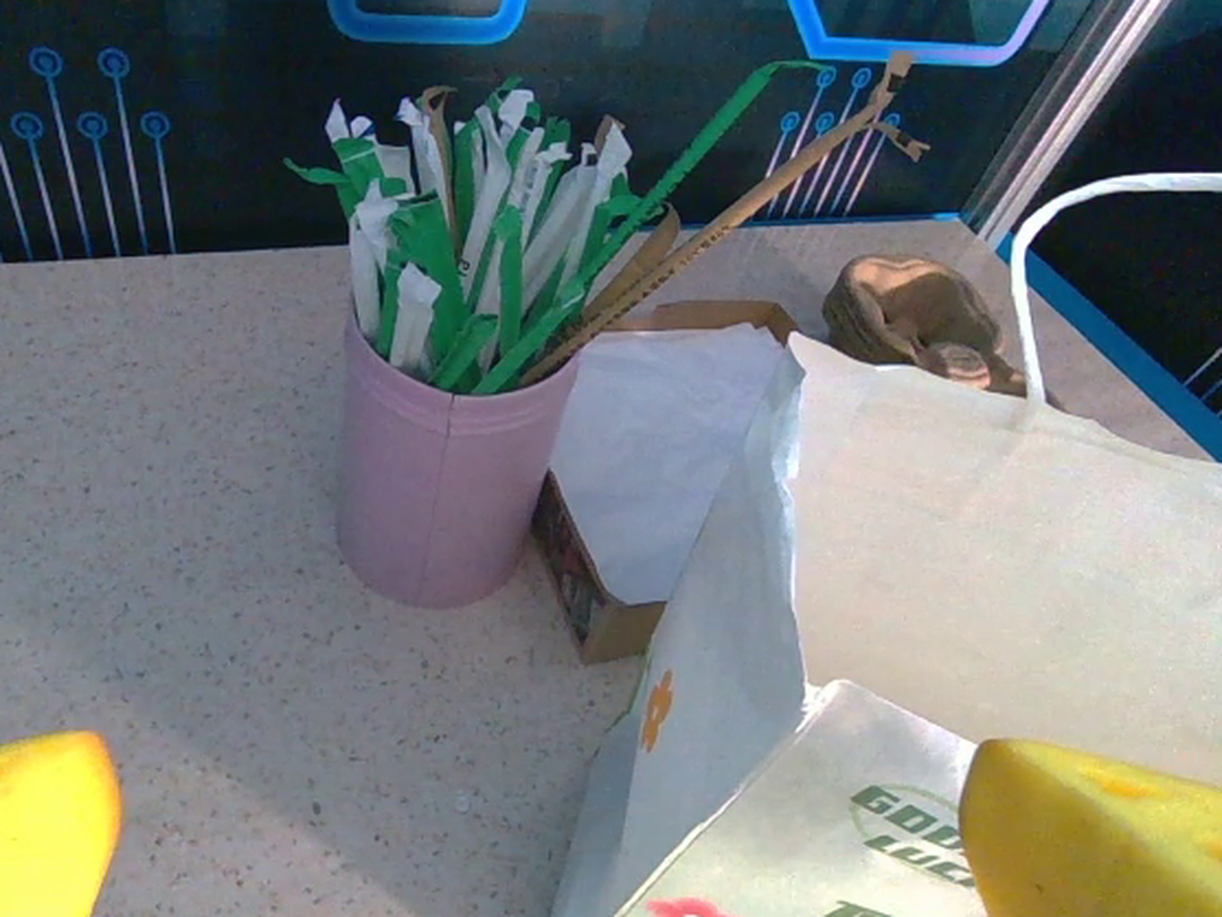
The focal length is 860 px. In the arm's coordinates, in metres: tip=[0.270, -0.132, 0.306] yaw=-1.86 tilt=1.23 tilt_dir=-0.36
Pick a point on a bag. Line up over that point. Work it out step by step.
Bag: at (920, 606)
Spot straight below the gripper: below the picture
Error right in the picture ≈ 0.153 m
Error up in the picture ≈ 0.123 m
Picture right, in the arm's axes = (cos(yaw), sin(yaw)) = (cos(-1.86), sin(-1.86)) = (-0.285, -0.958)
Picture up, in the arm's axes = (-sin(yaw), cos(yaw)) = (0.958, -0.285)
Move = error right · picture right + error up · picture up = 0.153 · (-0.285, -0.958) + 0.123 · (0.958, -0.285) = (0.074, -0.182) m
Target = tip + move = (0.270, -0.132) + (0.074, -0.182) = (0.344, -0.314) m
Length of the move = √(0.074² + (-0.182)²) = 0.196 m
Lined up to begin with (within 0.02 m)? 0.196 ≥ 0.02, so no
